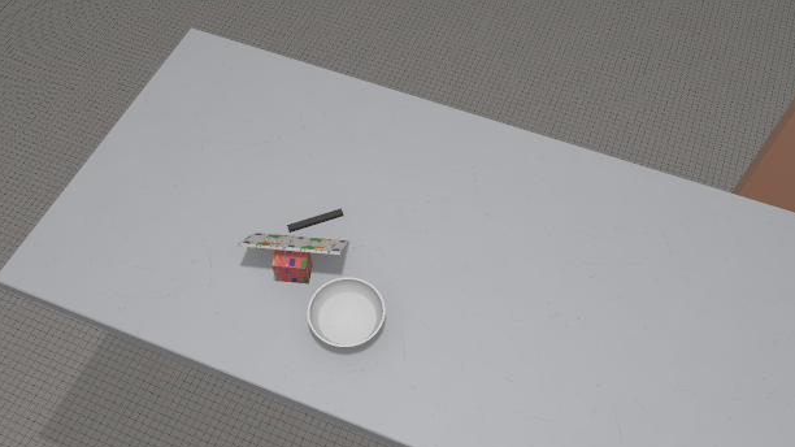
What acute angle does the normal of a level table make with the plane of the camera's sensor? Approximately 57 deg
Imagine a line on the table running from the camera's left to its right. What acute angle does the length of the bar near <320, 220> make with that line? Approximately 20 deg
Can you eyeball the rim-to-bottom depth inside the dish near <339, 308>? Approximately 2.0 cm
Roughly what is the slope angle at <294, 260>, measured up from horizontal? Approximately 2 deg
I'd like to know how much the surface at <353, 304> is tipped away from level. Approximately 0 deg
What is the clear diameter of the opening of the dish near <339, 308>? Approximately 9.6 cm
